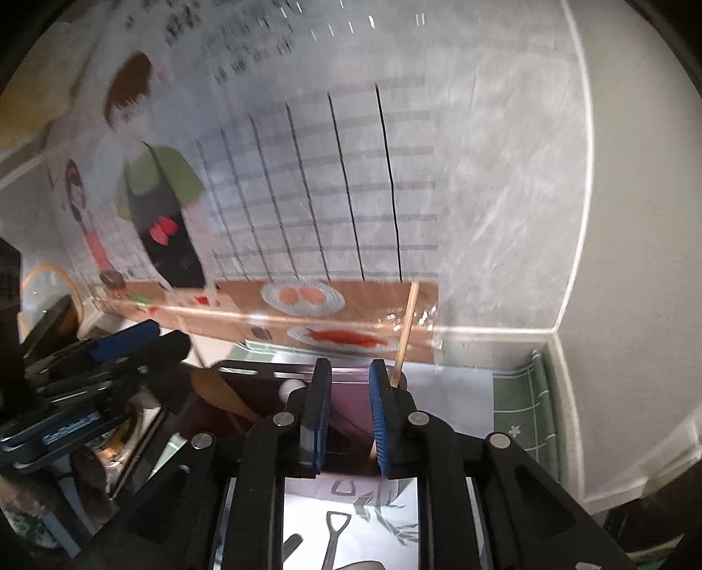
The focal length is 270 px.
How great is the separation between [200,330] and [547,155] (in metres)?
0.561

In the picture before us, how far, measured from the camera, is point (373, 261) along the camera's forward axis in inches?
10.76

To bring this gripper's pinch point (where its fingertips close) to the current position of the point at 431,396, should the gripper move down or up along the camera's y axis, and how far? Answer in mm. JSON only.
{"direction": "down", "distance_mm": 77}

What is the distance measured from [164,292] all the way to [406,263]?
1.512 ft

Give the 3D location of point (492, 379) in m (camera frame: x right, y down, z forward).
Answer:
(0.171, 0.099, 0.282)

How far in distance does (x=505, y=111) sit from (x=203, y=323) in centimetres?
51.6

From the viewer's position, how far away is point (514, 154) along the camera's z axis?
0.166 meters

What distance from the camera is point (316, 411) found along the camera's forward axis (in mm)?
84

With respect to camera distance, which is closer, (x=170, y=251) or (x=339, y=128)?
(x=339, y=128)

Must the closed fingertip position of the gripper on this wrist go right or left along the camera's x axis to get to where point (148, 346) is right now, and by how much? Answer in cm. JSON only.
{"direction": "left", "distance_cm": 11.6}

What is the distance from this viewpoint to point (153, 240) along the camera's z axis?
361 millimetres

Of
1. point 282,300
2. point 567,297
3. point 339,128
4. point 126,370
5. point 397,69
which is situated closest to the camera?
point 126,370

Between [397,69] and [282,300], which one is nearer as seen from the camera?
[397,69]

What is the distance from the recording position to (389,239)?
9.94 inches

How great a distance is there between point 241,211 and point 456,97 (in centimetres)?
24.7

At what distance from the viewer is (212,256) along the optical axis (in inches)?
13.38

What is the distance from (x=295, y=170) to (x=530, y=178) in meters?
0.213

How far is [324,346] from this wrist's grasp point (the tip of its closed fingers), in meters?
0.234

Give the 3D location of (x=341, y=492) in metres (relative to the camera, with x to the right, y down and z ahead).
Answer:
(-0.008, 0.189, 0.213)

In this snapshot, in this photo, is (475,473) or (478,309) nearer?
(475,473)

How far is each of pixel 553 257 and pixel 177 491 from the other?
0.305 m

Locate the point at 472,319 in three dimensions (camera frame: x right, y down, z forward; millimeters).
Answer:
(136, 24, 279)

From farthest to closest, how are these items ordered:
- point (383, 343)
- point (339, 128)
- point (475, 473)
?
point (383, 343) > point (339, 128) > point (475, 473)

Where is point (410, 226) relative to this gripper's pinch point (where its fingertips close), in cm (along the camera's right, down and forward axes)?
(5.5, -10.2, 10.9)

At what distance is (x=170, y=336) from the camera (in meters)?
0.135

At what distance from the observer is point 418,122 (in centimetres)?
17.8

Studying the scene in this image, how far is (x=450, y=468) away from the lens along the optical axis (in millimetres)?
56
